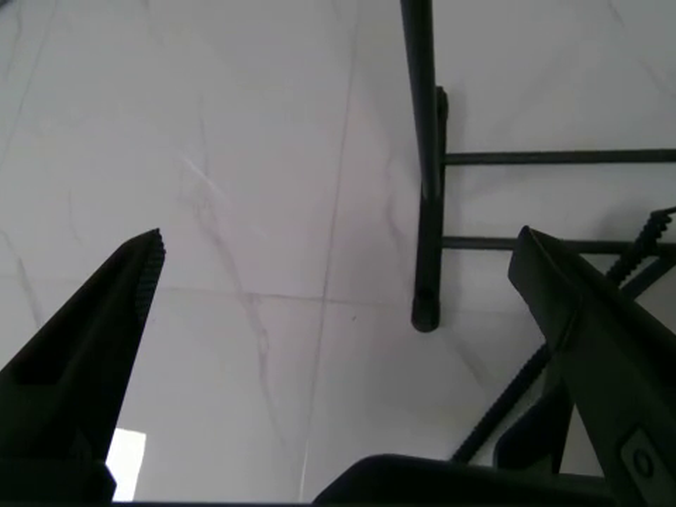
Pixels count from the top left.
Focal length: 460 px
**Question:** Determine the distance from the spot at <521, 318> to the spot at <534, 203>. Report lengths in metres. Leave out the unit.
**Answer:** 0.176

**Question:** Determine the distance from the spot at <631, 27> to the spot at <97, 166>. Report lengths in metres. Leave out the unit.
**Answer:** 0.982

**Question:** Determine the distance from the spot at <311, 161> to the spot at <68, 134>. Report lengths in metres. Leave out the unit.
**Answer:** 0.554

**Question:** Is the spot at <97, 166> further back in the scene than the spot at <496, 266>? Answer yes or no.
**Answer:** Yes

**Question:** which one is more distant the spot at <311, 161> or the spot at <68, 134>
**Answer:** spot at <68, 134>

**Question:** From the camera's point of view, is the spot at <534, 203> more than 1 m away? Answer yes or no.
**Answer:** No

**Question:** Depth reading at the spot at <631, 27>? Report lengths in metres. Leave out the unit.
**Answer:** 0.764

